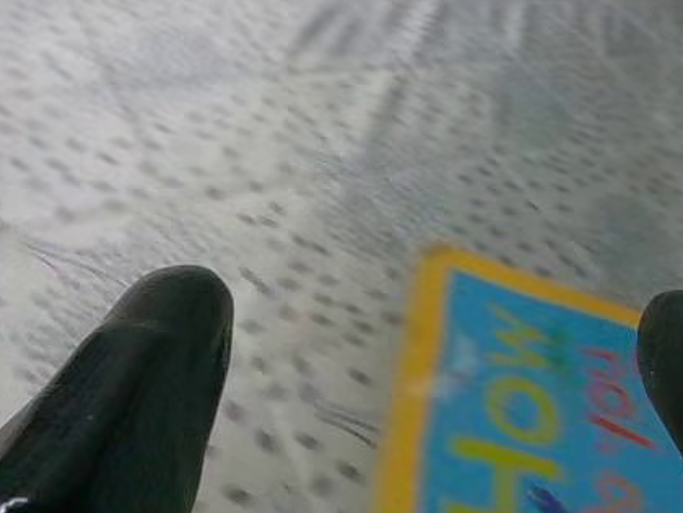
Prompt: Tell me the distance between the spot at pixel (x=275, y=398) and the spot at pixel (x=464, y=33). In centimeters, please.
Response: Approx. 36.8 cm

Prompt: What's the depth to the spot at pixel (x=475, y=386) (centimeters)?
Response: Approx. 27.5 cm

Prompt: Estimate the distance that separates the spot at pixel (x=10, y=272) and the spot at pixel (x=148, y=280). In centimeters, please.
Response: Approx. 22.1 cm

